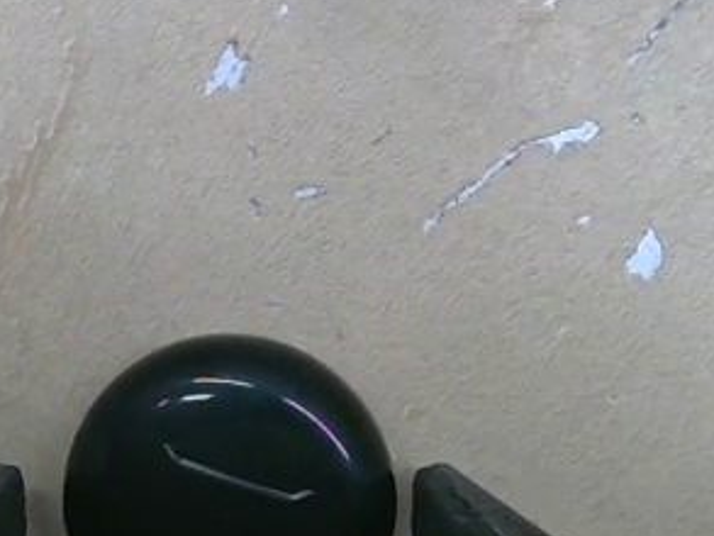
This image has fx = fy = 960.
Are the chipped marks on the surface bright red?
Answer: No, the chipped marks are whitish.
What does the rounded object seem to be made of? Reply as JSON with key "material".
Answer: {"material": "glossy plastic"}
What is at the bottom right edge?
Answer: It looks like the dark tip of one of the gripper's fingers.
Compute the depth of the glossy black round charging case at 232,498 in camera coordinates. (Unit: millimetres)
Answer: Around 130 millimeters.
Check which of the spot at pixel 181,451 and the spot at pixel 673,478 is farther from the camera.
Answer: The spot at pixel 673,478.
